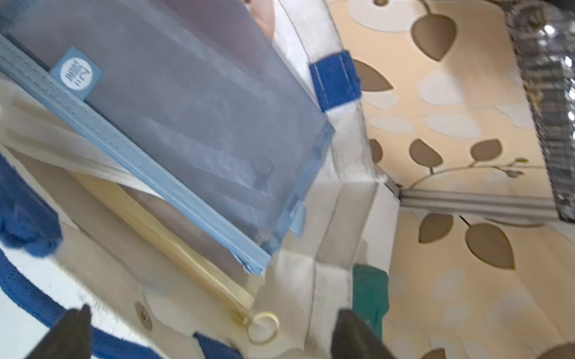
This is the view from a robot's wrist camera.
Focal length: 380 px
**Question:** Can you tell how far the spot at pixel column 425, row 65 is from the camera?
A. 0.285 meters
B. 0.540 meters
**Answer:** B.

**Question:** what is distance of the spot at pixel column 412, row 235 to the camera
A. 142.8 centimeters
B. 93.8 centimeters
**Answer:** B.

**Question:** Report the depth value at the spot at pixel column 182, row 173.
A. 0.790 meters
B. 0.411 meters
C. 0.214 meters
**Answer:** C.

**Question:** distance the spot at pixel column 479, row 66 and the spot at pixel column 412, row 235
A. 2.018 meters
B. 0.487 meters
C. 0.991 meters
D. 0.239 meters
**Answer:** B.

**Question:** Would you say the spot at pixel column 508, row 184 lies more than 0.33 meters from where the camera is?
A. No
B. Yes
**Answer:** B.

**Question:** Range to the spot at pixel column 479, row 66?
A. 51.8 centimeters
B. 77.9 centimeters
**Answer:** A.

